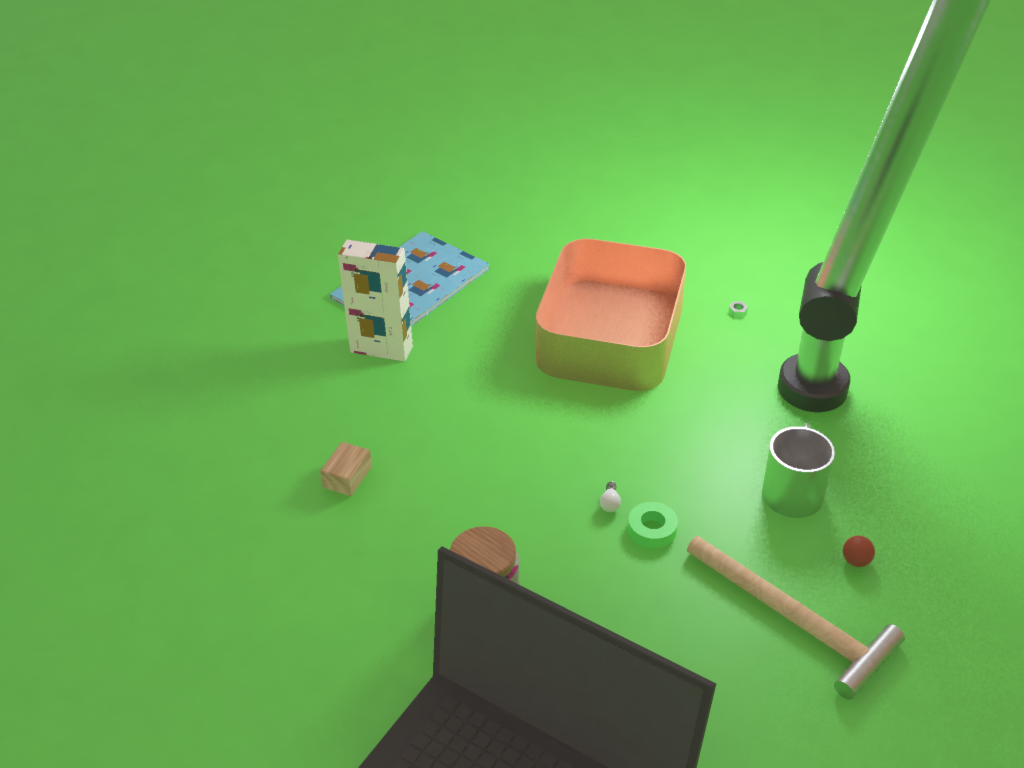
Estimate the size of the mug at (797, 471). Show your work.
Real size ≈ 12.5 cm
Edges: (788, 516), (807, 423)
Size in the image = √((807 - 788)² + (516 - 423)²) = 95 px
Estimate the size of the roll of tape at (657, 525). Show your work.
Real size ≈ 6.3 cm
Edges: (628, 525), (677, 525)
Size in the image = 677 - 628 = 49 px
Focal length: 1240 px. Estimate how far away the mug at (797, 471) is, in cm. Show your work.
Distance from the camera = focal length × real size / size in the image = 1240 × 12.5 / 95 = 163.2 cm
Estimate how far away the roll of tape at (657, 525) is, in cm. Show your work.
Distance from the camera = focal length × real size / size in the image = 1240 × 6.3 / 49 = 159.4 cm
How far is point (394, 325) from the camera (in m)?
1.84
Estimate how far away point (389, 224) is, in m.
2.16
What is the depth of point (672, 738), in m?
1.27
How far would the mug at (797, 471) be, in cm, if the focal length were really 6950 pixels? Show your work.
Distance from the camera = focal length × real size / size in the image = 6950 × 12.5 / 95 = 914.5 cm
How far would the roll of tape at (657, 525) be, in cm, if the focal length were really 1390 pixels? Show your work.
Distance from the camera = focal length × real size / size in the image = 1390 × 6.3 / 49 = 178.7 cm
